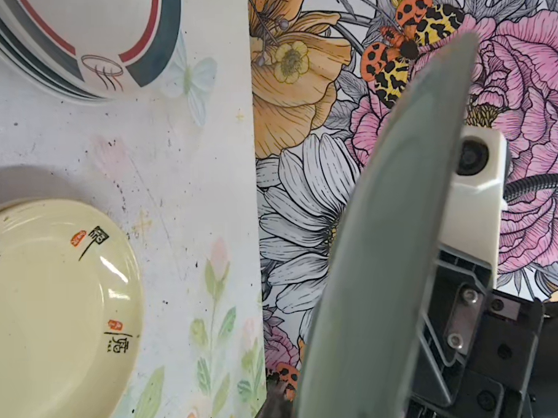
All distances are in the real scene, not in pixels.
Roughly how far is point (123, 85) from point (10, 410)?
0.191 metres

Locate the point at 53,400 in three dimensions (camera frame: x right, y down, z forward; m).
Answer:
(-0.136, 0.109, 0.271)

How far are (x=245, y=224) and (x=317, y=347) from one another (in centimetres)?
49.5

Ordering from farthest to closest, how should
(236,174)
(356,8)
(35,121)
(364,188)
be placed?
(356,8) > (236,174) > (35,121) > (364,188)

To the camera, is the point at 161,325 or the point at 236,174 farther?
the point at 236,174

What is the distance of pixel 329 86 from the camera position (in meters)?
0.617

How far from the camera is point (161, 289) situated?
391mm

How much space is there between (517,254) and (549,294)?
0.066 m

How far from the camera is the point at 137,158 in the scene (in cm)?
35.8

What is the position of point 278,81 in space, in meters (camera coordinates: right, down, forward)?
(0.000, -0.190, 0.644)

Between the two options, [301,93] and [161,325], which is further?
[301,93]

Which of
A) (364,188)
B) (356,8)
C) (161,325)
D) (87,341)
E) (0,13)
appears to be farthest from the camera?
(356,8)

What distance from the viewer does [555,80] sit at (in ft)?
1.686

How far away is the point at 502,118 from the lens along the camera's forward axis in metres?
0.542

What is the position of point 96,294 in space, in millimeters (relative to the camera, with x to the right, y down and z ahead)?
(-125, 54, 301)

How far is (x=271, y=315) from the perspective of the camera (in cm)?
70.7

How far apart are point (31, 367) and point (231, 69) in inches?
14.85

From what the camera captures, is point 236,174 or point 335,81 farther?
point 335,81

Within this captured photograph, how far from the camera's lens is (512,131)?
54.1 cm

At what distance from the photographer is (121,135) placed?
1.122 feet

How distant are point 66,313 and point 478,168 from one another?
26.8 cm

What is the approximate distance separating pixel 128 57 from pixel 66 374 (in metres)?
0.202

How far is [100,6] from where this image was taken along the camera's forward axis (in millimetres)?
281
